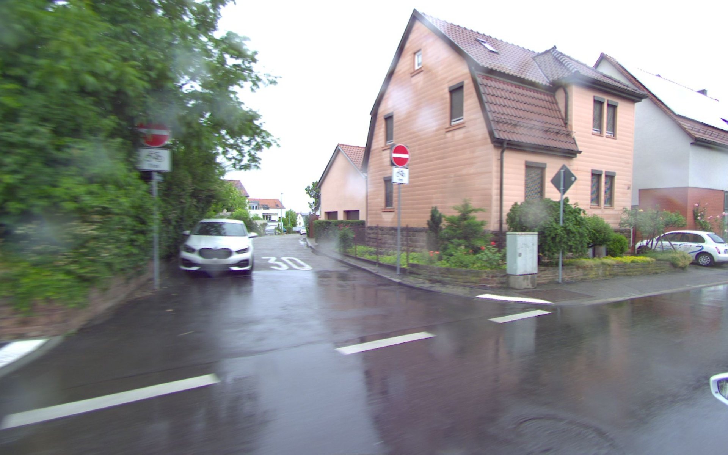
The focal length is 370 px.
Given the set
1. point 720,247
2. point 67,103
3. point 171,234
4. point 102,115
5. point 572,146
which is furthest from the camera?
point 720,247

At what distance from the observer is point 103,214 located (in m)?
5.68

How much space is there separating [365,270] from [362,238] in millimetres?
8006

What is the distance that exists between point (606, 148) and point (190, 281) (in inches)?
640

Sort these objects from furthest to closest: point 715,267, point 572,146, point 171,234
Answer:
point 715,267
point 572,146
point 171,234

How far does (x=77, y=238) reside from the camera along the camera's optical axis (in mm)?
5206

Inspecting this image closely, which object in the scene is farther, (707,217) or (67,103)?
(707,217)

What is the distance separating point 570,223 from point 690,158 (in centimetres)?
1535

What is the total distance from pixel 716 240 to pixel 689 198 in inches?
146

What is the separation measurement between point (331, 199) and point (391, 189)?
35.7 ft

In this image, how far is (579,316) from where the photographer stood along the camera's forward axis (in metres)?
10.5

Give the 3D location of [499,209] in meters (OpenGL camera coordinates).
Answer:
(4.34, 0.66, -12.23)

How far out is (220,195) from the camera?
1350cm

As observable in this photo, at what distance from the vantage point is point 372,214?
1840 centimetres

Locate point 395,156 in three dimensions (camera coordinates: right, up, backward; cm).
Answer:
(79, 199, -1042)

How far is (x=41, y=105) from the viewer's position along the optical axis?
4943mm

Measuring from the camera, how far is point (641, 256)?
13.0 metres

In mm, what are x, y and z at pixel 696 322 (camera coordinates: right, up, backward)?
(17305, -4642, -19604)

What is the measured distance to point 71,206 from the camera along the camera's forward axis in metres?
5.14

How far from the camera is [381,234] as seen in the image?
17.7m

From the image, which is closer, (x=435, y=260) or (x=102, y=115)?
(x=102, y=115)

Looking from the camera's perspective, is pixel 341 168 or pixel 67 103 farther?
pixel 341 168

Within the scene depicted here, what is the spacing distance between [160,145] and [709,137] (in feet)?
86.1
